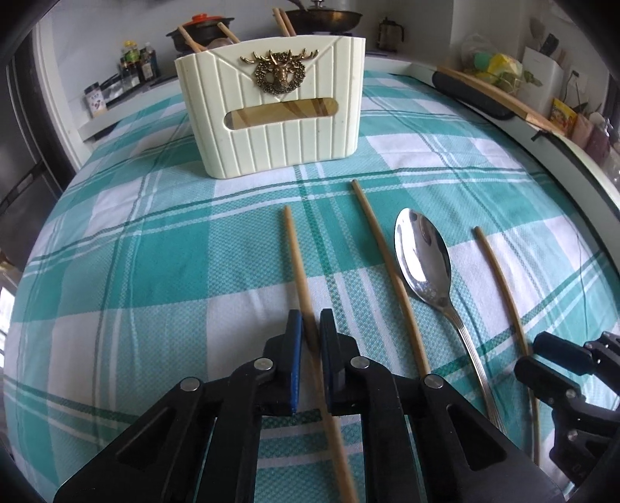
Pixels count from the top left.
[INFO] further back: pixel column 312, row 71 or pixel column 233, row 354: Pixel column 312, row 71.
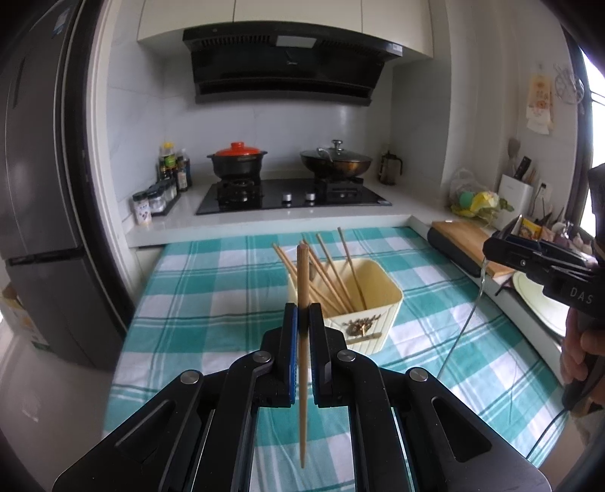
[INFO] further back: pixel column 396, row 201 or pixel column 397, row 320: Pixel column 396, row 201.
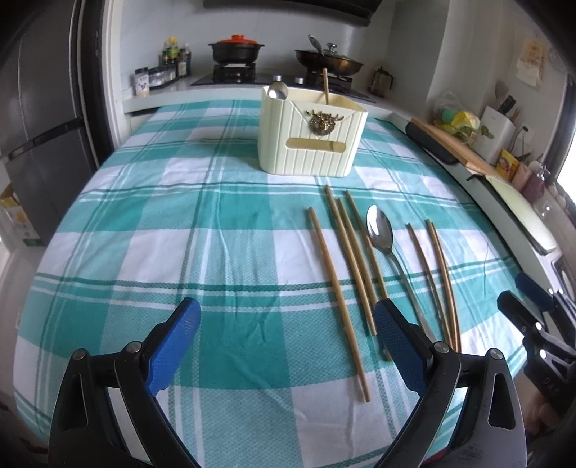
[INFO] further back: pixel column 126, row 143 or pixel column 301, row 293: Pixel column 126, row 143.
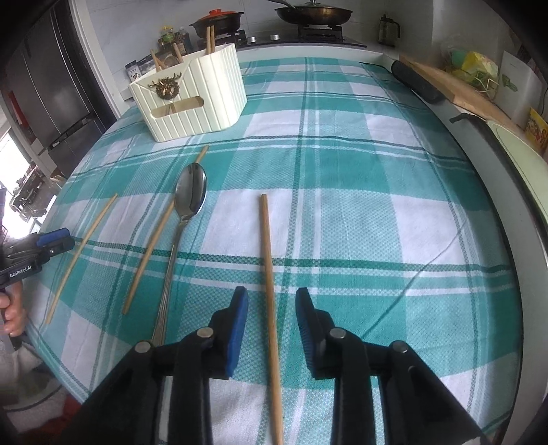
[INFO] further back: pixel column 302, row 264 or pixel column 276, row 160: Pixel column 276, row 160.
